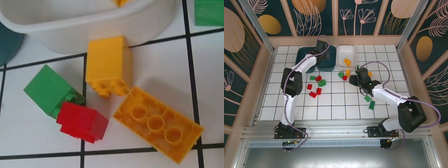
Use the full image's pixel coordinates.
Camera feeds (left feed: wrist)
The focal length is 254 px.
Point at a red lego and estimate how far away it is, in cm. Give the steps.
Pixel: (82, 121)
Edge pixels: (59, 114), (105, 130)
Size in pixels = √((105 − 59)² + (130 − 114)²) = 49 px
Actual size ≈ 4.2 cm
Distance from the camera = focal length × actual size ÷ size in pixels = 254 × 4.2 ÷ 49 = 21.8 cm
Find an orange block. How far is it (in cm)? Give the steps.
Pixel: (109, 66)
Edge pixels: (109, 38), (109, 96)
Size in pixels = 96 − 38 = 58 px
Actual size ≈ 5.0 cm
Distance from the camera = focal length × actual size ÷ size in pixels = 254 × 5.0 ÷ 58 = 21.9 cm
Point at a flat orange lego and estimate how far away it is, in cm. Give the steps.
Pixel: (158, 124)
Edge pixels: (123, 100), (192, 147)
Size in pixels = √((192 − 123)² + (147 − 100)²) = 83 px
Actual size ≈ 6.4 cm
Distance from the camera = focal length × actual size ÷ size in pixels = 254 × 6.4 ÷ 83 = 19.6 cm
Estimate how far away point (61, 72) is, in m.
0.259
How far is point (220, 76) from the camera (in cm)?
20.7
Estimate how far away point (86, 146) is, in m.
0.227
